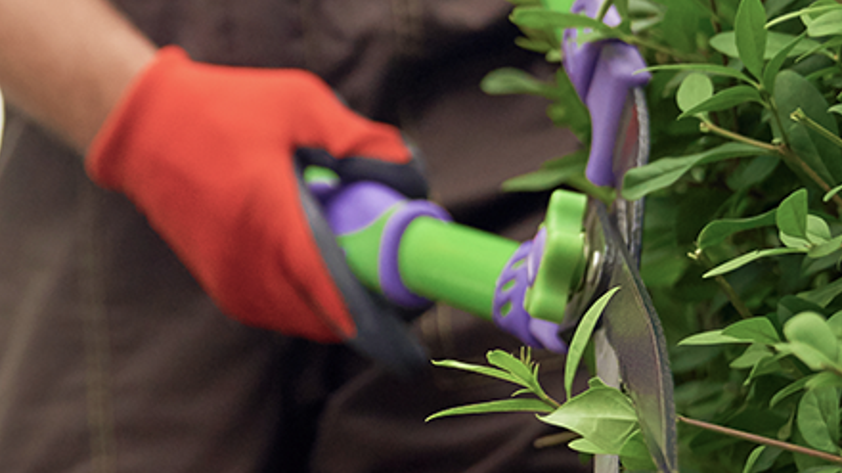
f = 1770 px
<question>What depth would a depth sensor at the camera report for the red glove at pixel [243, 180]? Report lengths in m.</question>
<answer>0.853</answer>
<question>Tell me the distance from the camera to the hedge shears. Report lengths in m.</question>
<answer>0.690</answer>
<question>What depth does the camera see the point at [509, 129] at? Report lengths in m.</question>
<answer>0.913</answer>
